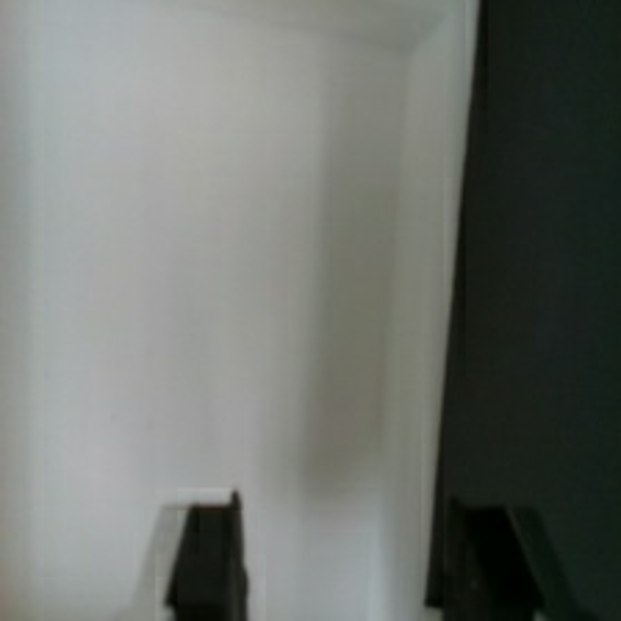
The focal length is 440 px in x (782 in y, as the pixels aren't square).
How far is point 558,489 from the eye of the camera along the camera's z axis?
203 mm

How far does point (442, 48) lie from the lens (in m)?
0.182

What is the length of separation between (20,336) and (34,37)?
7.1 centimetres

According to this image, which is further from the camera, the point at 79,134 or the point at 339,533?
the point at 339,533

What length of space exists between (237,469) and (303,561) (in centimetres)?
4.0

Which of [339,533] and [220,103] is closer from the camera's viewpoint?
[220,103]

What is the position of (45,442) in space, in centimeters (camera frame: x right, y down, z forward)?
(-11.9, 3.4, 19.4)

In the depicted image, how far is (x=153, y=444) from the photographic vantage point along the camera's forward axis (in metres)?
0.196

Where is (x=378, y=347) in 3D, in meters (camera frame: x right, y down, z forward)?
(0.028, 0.011, 0.195)

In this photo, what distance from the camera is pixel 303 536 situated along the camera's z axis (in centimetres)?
20.3

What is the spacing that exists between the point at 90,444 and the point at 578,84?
228mm

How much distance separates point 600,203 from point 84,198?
0.220 m

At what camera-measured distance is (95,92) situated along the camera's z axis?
0.593ft

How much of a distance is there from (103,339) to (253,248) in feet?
0.226

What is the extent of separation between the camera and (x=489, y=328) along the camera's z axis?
0.195 meters

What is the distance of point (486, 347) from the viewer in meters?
0.196

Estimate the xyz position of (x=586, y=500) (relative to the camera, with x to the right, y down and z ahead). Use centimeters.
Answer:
(12.6, 5.1, 20.4)

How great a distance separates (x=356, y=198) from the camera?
0.618 feet

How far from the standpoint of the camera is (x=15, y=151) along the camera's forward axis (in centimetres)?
18.2

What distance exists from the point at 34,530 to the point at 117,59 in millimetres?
124
